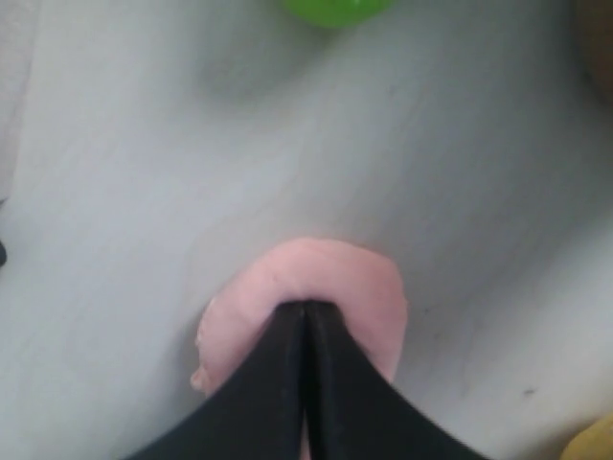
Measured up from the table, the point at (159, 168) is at 0 millimetres.
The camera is 92 millimetres above the table.
